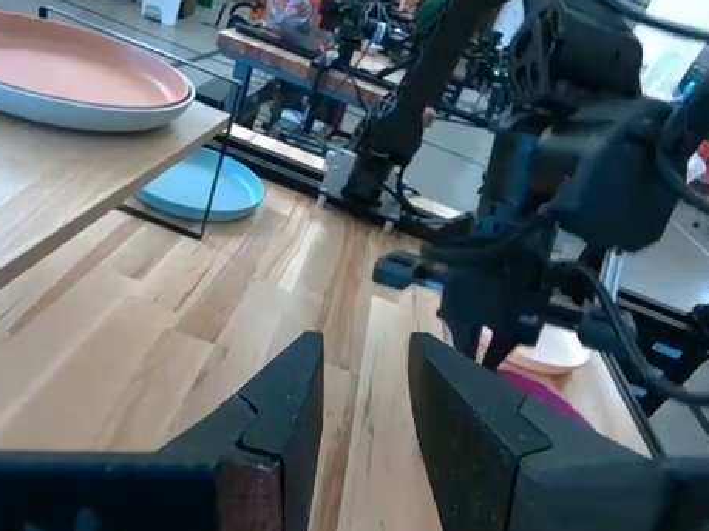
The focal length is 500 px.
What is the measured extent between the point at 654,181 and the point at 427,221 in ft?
1.683

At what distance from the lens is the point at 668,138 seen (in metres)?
0.264

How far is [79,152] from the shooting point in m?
0.316

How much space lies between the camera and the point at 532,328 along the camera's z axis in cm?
35.2

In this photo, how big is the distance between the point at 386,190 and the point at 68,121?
52.6 cm

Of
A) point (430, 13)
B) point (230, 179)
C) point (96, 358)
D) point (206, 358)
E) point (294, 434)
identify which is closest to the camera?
point (294, 434)

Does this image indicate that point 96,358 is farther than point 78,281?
No

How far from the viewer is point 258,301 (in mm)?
501

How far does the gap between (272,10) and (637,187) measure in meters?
2.034

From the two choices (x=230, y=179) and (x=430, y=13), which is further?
(x=230, y=179)

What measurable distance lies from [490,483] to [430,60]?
610 mm

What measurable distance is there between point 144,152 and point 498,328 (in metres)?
0.280

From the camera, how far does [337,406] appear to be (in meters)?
0.419

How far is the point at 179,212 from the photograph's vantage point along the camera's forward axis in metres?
0.567

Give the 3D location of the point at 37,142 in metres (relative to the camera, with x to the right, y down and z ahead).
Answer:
(-0.201, -0.078, 0.305)

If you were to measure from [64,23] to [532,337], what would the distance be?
47.5 cm

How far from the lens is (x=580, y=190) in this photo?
268mm

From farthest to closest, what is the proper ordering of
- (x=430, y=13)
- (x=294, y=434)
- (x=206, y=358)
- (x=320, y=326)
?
(x=430, y=13) → (x=320, y=326) → (x=206, y=358) → (x=294, y=434)

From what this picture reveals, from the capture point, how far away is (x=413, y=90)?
0.641 meters

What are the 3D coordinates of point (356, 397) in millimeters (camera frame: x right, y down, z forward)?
(1, 115, 438)

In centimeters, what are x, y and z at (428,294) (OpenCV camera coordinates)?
(9.3, 3.6, 64.1)

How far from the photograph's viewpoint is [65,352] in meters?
0.362

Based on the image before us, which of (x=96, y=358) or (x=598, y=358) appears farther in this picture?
(x=598, y=358)
